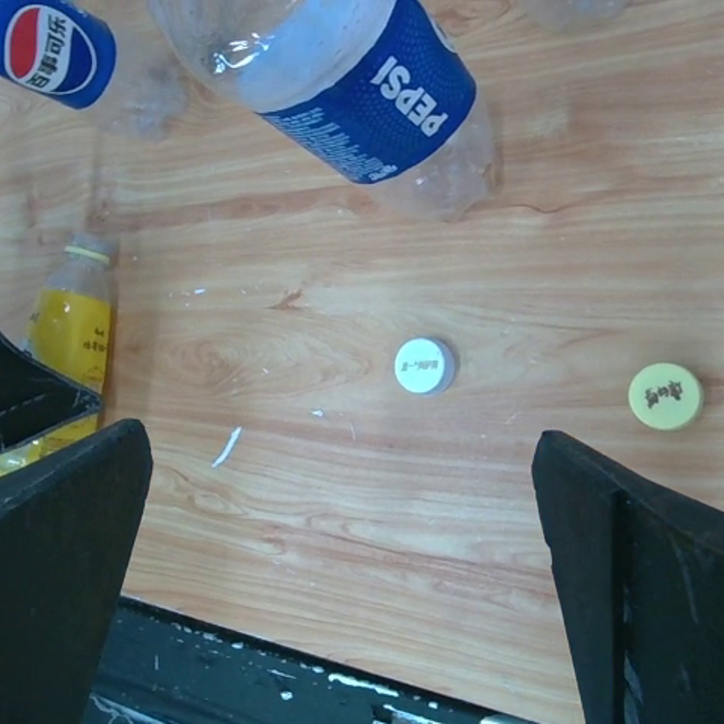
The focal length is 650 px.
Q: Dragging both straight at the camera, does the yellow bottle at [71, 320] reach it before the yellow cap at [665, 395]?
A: no
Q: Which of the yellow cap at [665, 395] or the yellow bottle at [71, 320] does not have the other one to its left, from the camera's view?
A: the yellow bottle
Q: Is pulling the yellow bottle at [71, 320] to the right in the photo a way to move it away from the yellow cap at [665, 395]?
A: no
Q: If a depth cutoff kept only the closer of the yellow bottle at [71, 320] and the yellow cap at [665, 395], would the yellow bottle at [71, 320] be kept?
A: no
